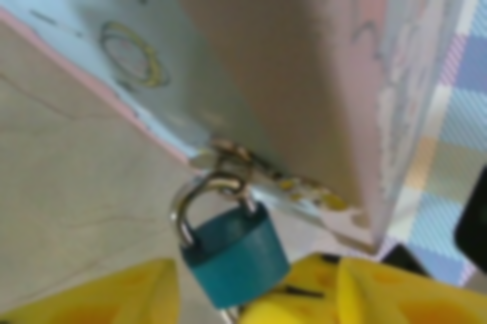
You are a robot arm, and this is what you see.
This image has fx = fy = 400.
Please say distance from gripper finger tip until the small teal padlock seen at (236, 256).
0.9 cm.
